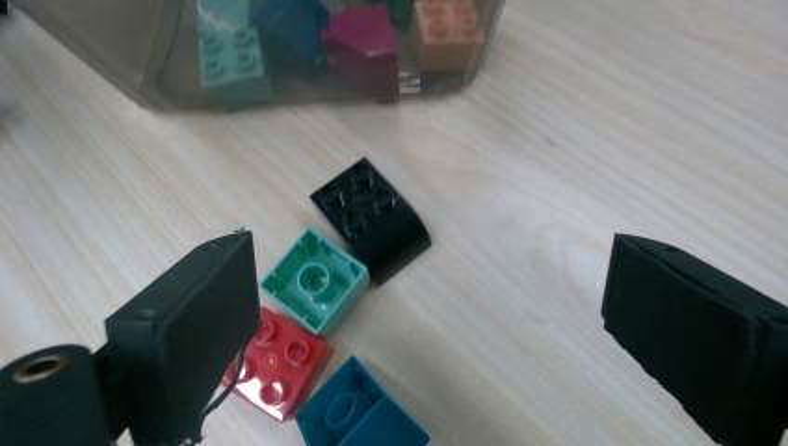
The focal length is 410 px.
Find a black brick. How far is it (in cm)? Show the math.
Position in the image: (372, 218)
Edges: (340, 175), (406, 264)
Size in pixels = sqrt((406 - 340)**2 + (264 - 175)**2) = 111 px
Physical size ~ 5.0 cm
Depth = focal length * physical size / size in pixels = 410 * 5.0 / 111 = 18.5 cm
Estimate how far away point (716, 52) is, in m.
0.224
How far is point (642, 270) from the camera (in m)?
0.081
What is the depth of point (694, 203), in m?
0.190
